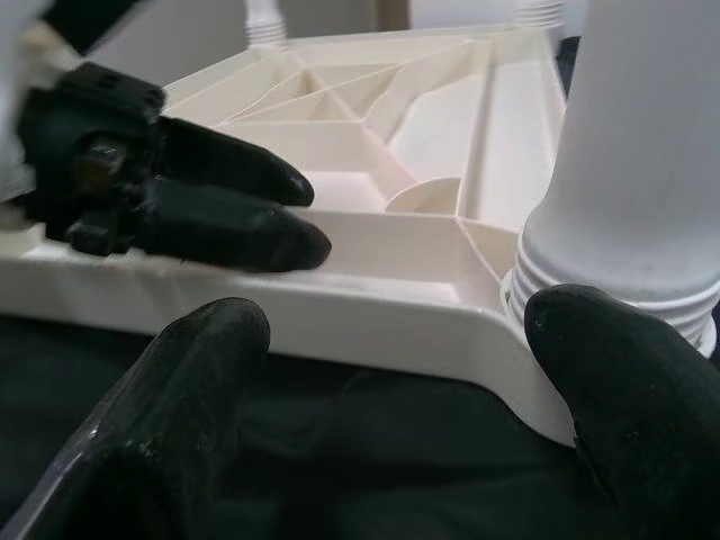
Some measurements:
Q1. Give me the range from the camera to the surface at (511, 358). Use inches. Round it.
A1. Looks like 4 in.

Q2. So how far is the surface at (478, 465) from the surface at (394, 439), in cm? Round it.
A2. That's roughly 3 cm.

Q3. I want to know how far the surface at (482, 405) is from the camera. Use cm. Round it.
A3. It's about 14 cm away.

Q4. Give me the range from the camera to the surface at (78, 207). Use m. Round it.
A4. Around 0.13 m.

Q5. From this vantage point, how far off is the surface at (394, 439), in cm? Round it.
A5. Its depth is about 14 cm.

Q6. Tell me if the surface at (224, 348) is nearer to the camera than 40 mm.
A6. No

